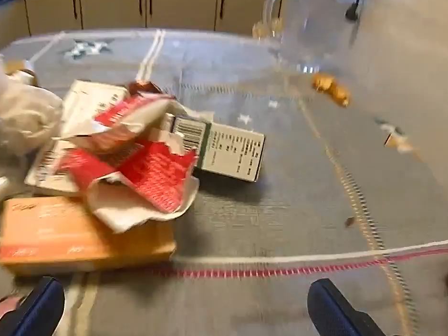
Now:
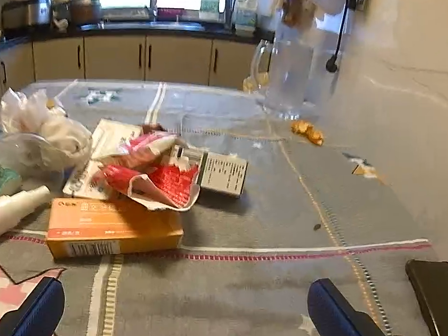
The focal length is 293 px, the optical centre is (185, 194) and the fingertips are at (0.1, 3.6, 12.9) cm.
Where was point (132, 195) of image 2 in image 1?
[98, 202]
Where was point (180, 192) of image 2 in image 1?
[171, 186]
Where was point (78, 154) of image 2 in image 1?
[42, 133]
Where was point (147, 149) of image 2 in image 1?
[124, 128]
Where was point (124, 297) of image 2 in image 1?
out of view
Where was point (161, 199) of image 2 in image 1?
[140, 203]
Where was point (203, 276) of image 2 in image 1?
[203, 304]
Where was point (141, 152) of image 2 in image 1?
[116, 132]
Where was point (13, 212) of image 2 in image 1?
out of view
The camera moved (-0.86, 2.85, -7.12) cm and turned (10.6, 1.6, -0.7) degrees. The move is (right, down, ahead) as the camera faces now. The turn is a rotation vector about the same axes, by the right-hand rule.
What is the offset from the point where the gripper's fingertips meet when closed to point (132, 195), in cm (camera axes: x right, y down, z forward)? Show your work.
In image 1: (98, 202)
Lens distortion: small
With the camera's turn undone = (98, 202) rotated by (-10.6, -1.6, 0.7) degrees = (87, 256)
Disparity in y = 256 − 195 = 61 px
Pixels from centre = 256 − 194 = 62 px
Depth = (focal length × move down − pixels from centre × move ahead) ÷ disparity = (293 × 2.85 − 62 × (-7.12)) ÷ 61 = (835.05 − (-441.44)) ÷ 61 = 1276.49 ÷ 61 = 20.9 cm
Right of the camera = (x − centre x) × depth ÷ focal length = (132 − 185) × 20.9 ÷ 293 = -3.8 cm
Down from the camera = (y − centre y) × depth ÷ focal length = (195 − 194) × 20.9 ÷ 293 = 0.1 cm
From the fingertips = (right, down, depth) − fingertips = (-3.8, 0.1, 20.9) − (0.1, 3.6, 12.9) = (-3.9, -3.5, 8.0) cm
Would the fingertips close on that exact spot? no
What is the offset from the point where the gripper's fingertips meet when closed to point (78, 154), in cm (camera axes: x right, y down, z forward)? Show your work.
In image 1: (42, 133)
Lens distortion: too large to triangulate
Depth by eye ≈ 27.4 cm
Right of the camera ≈ -10.5 cm
Down from the camera ≈ -3.9 cm
From the fingertips = (right, down, depth) − fingertips = (-10.5, -3.9, 27.4) − (0.1, 3.6, 12.9) = (-10.6, -7.5, 14.5) cm
Would the fingertips close on that exact spot? no
